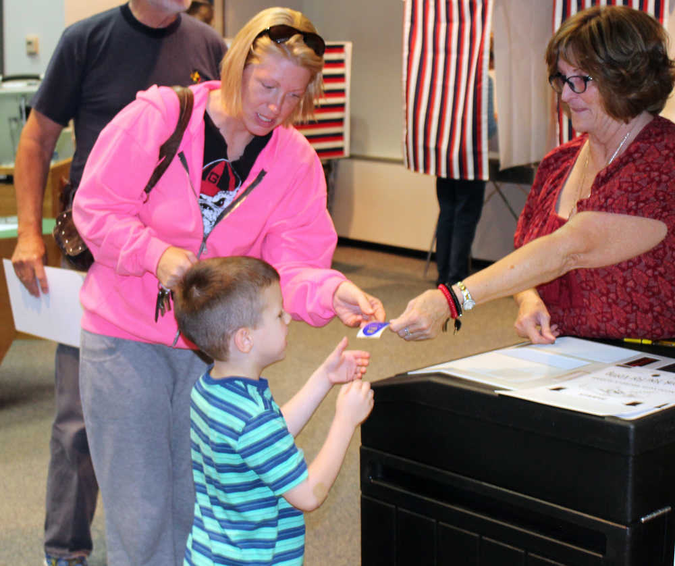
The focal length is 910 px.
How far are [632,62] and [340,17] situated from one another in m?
5.72

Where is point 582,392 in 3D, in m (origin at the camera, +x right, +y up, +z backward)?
(0.42, -0.19, -1.55)

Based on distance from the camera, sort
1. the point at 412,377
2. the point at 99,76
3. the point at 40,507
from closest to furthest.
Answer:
the point at 412,377
the point at 99,76
the point at 40,507

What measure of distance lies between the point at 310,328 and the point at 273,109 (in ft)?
11.3

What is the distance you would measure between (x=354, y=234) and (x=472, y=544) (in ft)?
18.6

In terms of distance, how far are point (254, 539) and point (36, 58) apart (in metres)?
5.81

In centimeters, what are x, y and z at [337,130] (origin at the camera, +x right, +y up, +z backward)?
(0, 109, -646)

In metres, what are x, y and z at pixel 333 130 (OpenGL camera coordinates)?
(-0.03, 1.08, -6.42)

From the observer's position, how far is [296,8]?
7.46 m

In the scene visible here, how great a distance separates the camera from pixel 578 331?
6.54 feet

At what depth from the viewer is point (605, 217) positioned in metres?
1.84

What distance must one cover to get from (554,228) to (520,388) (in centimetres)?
55

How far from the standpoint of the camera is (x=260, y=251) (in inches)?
75.7

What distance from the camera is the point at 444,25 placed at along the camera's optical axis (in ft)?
15.6

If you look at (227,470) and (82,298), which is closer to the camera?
(227,470)

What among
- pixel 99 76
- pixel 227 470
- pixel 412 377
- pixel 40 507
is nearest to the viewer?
pixel 227 470

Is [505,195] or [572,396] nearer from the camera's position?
[572,396]

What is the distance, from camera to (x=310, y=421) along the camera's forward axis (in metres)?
3.60

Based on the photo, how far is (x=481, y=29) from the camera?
462cm

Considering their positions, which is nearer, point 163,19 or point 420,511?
point 420,511

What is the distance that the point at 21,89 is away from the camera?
5152mm

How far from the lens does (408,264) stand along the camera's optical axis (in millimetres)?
6695

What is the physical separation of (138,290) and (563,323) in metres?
0.92
